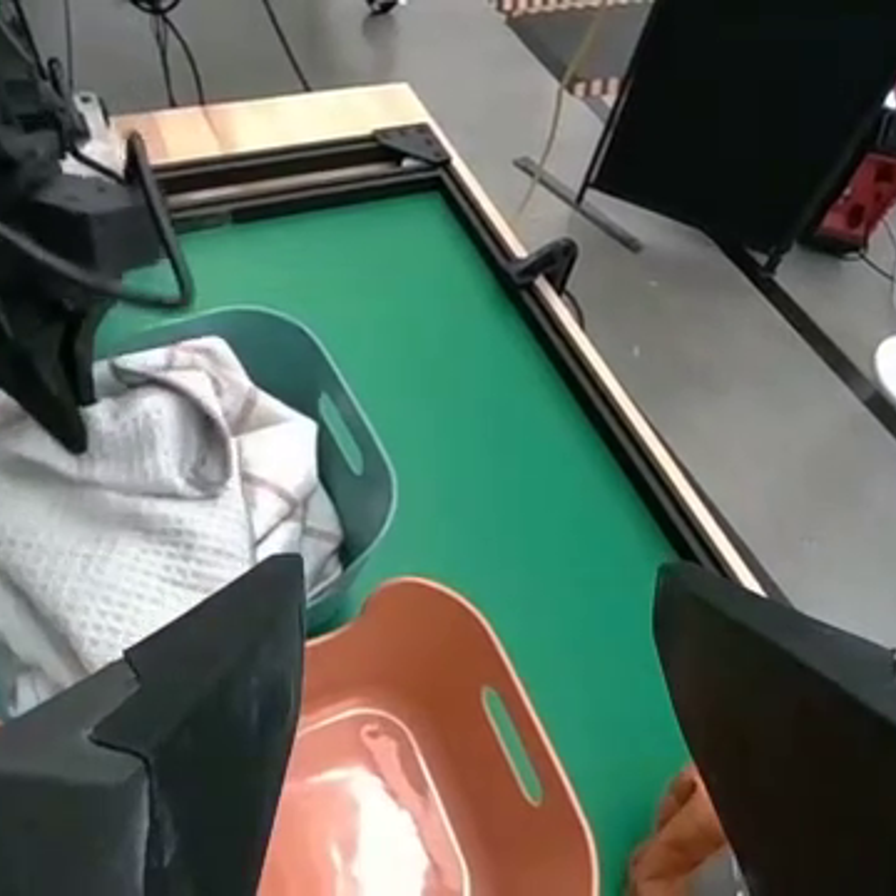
How far left/right must the TCP travel to sit in line with the towel at 78,546? Report lengths in inches. Roughly is fine. Reply in plain English.
Just about 7 in to the left.
Would the gripper still be short of the towel at 78,546 after advancing 17 in in the direction it points?
No
